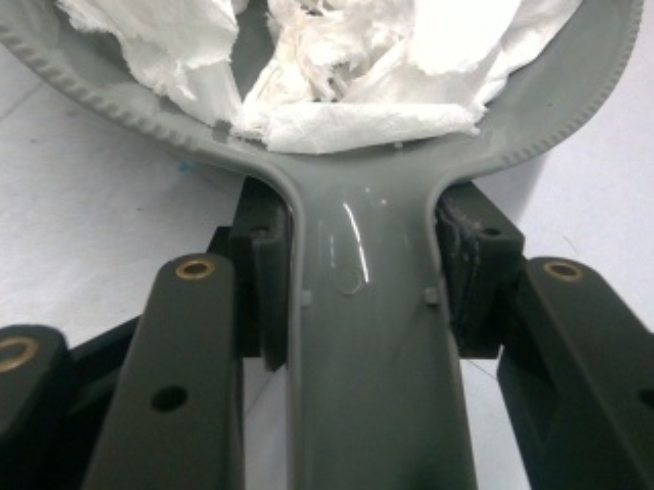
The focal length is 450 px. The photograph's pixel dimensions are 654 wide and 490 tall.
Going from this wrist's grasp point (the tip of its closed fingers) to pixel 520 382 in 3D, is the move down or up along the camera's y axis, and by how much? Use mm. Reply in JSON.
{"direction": "down", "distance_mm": 28}

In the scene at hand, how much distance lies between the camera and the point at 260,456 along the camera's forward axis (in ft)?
0.335

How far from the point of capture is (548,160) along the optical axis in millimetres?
146

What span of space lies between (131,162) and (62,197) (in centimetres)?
1.8

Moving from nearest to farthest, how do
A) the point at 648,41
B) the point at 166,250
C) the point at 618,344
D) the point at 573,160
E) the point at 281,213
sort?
the point at 618,344, the point at 281,213, the point at 166,250, the point at 573,160, the point at 648,41

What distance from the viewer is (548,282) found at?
0.074 metres

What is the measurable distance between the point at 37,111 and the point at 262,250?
0.079 meters

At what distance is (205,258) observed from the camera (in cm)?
8.0

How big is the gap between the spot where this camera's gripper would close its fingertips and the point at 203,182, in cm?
4.0

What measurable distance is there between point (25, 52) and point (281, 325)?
0.069 m

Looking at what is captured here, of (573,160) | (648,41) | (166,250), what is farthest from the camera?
(648,41)

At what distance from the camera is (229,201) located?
118mm

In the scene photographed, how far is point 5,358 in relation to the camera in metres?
0.056

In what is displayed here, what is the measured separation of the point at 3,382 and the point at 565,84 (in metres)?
0.129

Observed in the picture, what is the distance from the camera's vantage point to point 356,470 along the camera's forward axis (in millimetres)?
72

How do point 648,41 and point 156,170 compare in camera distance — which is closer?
point 156,170

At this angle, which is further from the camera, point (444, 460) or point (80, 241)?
point (80, 241)

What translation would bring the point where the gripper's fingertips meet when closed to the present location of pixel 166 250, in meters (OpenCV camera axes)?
(-0.044, 0.006, 0.002)

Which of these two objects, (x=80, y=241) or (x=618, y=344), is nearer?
(x=618, y=344)

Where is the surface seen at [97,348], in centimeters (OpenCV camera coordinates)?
(-3.7, 1.6, 7.0)

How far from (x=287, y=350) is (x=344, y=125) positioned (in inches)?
2.05

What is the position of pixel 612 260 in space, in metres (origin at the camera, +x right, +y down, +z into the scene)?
(0.091, 0.005, 0.142)

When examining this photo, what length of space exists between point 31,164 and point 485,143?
0.365ft

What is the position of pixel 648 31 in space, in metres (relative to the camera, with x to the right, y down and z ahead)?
(0.128, -0.085, 0.175)

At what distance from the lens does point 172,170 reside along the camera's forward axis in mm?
117

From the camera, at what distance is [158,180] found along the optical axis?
0.115 metres

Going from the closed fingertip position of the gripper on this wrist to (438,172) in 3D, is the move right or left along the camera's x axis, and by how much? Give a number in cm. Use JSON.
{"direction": "right", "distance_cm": 2.1}
